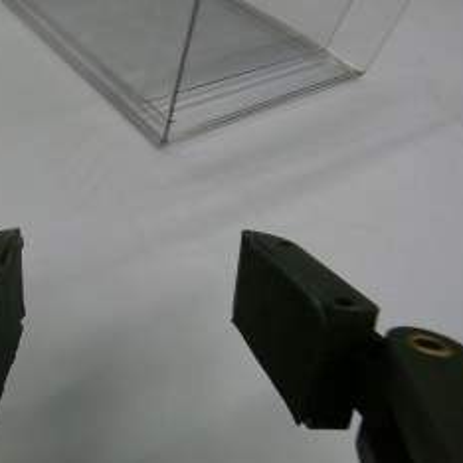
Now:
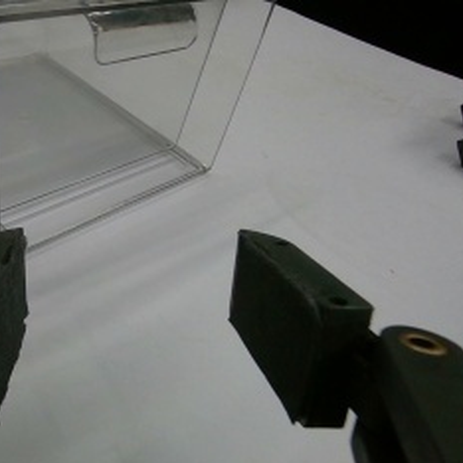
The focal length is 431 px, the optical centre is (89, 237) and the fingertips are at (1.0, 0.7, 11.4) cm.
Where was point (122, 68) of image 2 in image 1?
out of view
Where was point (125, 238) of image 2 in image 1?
[281, 132]
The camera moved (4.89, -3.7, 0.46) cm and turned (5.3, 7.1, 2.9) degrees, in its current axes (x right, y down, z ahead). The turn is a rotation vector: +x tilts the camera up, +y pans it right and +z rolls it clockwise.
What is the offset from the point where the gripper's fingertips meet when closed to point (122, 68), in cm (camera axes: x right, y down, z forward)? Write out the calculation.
Same point in image 1: out of view, so can't triangulate
Depth by eye ≈ 19.9 cm
Right of the camera = (x - centre x) × depth / focal length = (122 - 89) × 19.9 / 431 = 1.5 cm
Down from the camera = (y - centre y) × depth / focal length = (68 - 237) × 19.9 / 431 = -7.8 cm
Offset = (right, down, depth) - fingertips = (1.5, -7.8, 19.9) - (1.0, 0.7, 11.4) = (0.5, -8.5, 8.5) cm
Would closing now pinch that exact spot? no
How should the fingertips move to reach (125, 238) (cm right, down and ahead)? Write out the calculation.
Same point in image 1: (281, 132)
Lens distortion: small
Corrected for the turn = (281, 132) rotated by (-5.3, -7.1, -2.9) degrees = (213, 169)
Disparity in x = 213 - 125 = 88 px
Pixels from centre = 213 - 89 = 124 px
Depth = (focal length × move right - pixels from centre × move ahead) / disparity = (431 × 4.89 - 124 × 0.46) / 88 = (2107.59 - 57.04) / 88 = 2050.55 / 88 = 23.3 cm
Right of the camera = (x - centre x) × depth / focal length = (125 - 89) × 23.3 / 431 = 1.9 cm
Down from the camera = (y - centre y) × depth / focal length = (238 - 237) × 23.3 / 431 = 0.1 cm
Offset = (right, down, depth) - fingertips = (1.9, 0.1, 23.3) - (1.0, 0.7, 11.4) = (0.9, -0.6, 11.9) cm
Would closing now pinch that exact spot? no
